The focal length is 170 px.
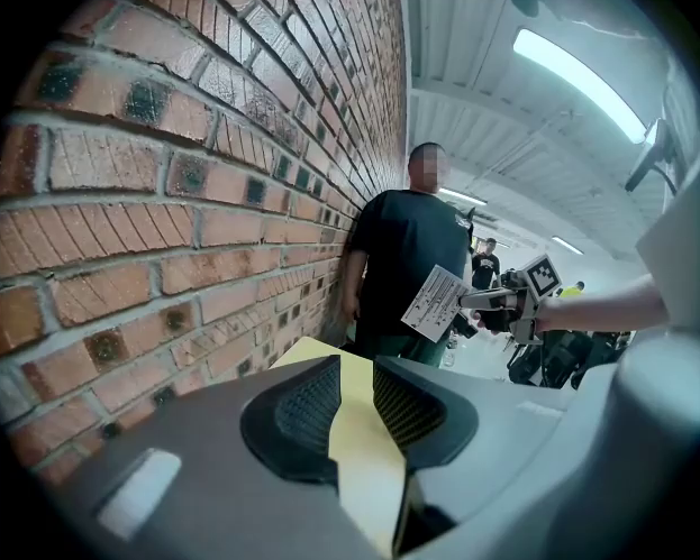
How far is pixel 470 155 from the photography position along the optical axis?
2.028 metres

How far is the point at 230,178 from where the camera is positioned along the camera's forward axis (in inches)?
7.27

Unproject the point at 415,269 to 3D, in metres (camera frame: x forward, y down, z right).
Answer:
(0.639, -0.040, 0.256)

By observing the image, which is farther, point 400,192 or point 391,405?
point 400,192

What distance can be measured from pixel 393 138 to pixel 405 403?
152.3 centimetres

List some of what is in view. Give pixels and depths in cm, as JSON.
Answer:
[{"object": "card", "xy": [434, 304], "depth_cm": 32.5}]

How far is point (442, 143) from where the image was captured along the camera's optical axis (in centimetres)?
202.9

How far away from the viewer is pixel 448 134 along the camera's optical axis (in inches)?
68.88

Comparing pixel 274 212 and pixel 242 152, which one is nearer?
pixel 242 152

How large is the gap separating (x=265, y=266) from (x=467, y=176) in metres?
3.718

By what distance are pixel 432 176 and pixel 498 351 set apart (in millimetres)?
3074

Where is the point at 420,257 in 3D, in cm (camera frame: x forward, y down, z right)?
(63.1, -8.8, 27.8)

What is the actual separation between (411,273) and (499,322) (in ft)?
1.289

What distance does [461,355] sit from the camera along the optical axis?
1968mm

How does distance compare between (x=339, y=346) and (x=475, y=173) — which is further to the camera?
(x=475, y=173)

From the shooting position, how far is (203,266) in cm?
19.3

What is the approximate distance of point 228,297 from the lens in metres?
0.251

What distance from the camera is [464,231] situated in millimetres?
645
